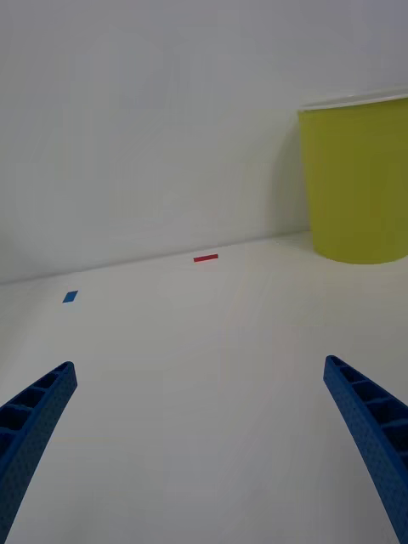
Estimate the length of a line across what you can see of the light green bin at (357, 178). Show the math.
True size ≈ 23.3 cm
Opposite edges: (352, 100), (362, 264)
Apparent size = √((362 − 352)² + (264 − 100)²) = 164 px
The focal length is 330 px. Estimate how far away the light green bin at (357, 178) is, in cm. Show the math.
Depth = focal length × true size ÷ apparent size = 330 × 23.3 ÷ 164 = 46.9 cm
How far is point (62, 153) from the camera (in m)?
0.567
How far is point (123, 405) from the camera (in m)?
0.342
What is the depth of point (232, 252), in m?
0.631
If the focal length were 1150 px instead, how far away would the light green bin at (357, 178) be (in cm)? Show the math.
Depth = focal length × true size ÷ apparent size = 1150 × 23.3 ÷ 164 = 163.4 cm
